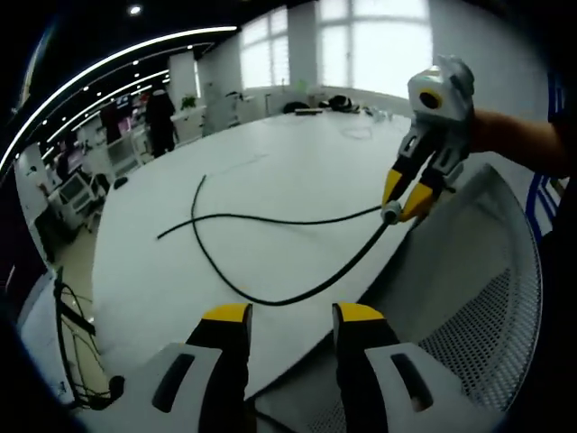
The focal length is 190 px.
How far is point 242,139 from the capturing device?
0.918 metres

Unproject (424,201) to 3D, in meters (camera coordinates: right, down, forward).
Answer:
(0.138, -0.016, 0.161)

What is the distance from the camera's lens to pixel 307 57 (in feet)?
7.304

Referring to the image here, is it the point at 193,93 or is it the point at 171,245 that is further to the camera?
the point at 193,93

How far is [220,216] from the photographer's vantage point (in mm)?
454

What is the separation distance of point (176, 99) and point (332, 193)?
18.092 feet

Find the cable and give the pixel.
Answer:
(270,220)

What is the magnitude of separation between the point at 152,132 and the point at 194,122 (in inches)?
32.93

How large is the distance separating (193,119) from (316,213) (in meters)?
3.180

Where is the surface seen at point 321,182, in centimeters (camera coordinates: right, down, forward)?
(8.9, -9.8, 54.0)

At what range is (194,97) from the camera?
271.3 centimetres

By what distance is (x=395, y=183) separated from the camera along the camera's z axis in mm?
194

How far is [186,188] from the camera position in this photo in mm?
578

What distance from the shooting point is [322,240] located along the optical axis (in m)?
0.378

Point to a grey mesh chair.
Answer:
(469, 297)

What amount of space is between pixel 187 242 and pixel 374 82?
264.8 centimetres

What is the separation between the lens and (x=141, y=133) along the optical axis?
2265 millimetres

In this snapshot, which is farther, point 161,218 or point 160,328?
point 161,218

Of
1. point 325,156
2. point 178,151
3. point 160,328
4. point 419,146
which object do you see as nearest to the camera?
point 419,146
